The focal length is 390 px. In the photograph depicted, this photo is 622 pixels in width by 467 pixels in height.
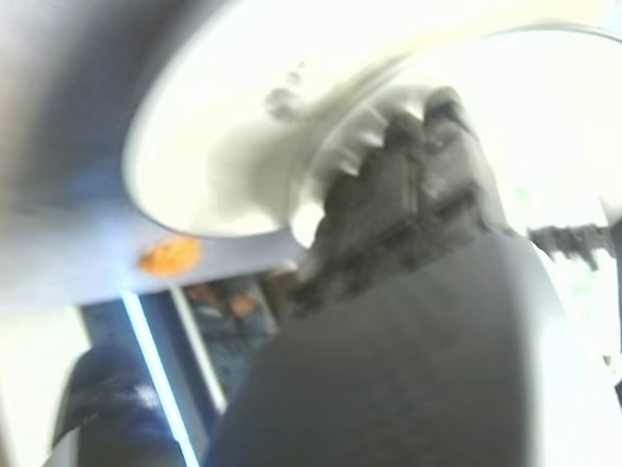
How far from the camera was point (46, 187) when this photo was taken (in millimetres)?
149

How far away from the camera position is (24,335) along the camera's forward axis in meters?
0.468

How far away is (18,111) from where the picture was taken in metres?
0.112

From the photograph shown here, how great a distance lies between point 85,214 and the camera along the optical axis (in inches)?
7.11

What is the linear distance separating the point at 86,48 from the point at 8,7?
2.0 centimetres

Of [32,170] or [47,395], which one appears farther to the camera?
[47,395]

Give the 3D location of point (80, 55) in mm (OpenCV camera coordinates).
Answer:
(-61, -47, 105)

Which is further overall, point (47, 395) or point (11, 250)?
point (47, 395)

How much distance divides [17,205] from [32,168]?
0.025 meters

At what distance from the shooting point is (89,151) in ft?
0.464

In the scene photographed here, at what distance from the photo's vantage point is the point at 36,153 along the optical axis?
131 mm

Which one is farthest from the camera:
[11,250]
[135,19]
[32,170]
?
[11,250]

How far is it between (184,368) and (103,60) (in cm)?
50.3

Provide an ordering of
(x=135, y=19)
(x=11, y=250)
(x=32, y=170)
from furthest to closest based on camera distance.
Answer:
(x=11, y=250)
(x=32, y=170)
(x=135, y=19)

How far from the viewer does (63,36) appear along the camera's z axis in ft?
0.321

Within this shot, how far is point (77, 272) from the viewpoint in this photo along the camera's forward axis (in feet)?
0.771

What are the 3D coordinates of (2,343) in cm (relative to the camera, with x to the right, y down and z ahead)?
(-35.7, 12.7, 45.4)

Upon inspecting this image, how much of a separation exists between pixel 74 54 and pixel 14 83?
0.017m

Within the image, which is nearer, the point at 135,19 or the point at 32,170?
the point at 135,19

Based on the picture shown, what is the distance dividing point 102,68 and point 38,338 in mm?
483

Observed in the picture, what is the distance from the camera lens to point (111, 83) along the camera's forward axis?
0.389 feet

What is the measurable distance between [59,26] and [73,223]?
0.109m

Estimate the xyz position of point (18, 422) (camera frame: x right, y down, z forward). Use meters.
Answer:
(-0.321, 0.207, 0.426)
